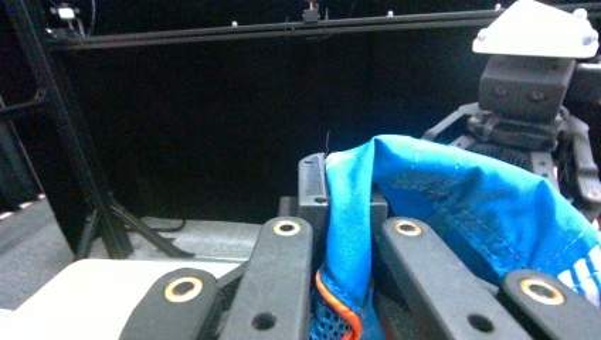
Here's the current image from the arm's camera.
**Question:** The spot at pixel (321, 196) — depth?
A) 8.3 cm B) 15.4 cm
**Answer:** A)

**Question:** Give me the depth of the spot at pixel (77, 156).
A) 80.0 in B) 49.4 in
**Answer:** B)

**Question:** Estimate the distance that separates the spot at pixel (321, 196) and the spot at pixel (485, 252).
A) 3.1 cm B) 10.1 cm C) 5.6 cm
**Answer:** C)

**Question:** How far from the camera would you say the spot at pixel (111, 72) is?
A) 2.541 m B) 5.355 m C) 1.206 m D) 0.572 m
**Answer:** C)

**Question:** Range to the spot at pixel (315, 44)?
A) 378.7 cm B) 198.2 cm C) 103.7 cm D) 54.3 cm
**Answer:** C)

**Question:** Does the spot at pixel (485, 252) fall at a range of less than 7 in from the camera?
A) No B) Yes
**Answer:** B)

